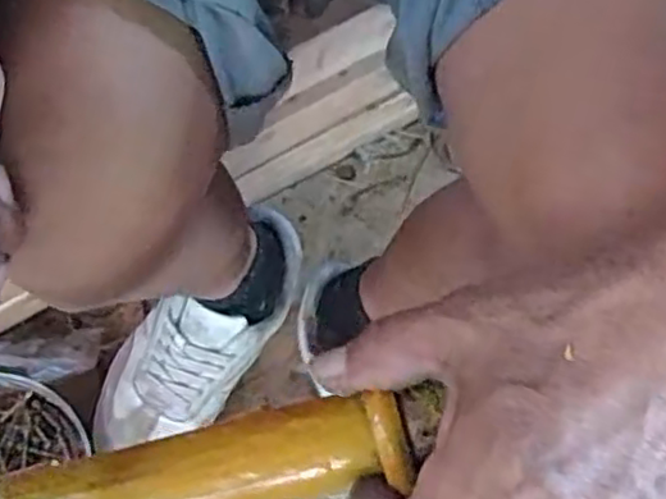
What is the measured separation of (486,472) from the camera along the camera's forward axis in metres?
0.21

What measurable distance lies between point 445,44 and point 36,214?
0.20m

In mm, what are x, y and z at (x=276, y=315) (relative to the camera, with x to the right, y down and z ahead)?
(-49, 55, 653)

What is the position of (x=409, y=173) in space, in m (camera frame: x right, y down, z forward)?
(0.071, -0.074, 0.792)

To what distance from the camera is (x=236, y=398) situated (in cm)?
69.3

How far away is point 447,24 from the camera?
14.41 inches

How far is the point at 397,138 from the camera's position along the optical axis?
800mm

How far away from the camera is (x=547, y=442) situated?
208 mm

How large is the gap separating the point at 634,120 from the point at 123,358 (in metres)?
0.50

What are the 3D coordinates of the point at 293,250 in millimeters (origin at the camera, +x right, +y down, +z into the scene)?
(-36, 1, 683)

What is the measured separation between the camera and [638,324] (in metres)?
0.21

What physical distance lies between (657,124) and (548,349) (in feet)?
0.34

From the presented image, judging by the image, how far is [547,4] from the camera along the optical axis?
0.32 meters

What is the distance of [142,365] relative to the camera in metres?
0.65

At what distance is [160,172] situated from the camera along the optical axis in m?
0.31
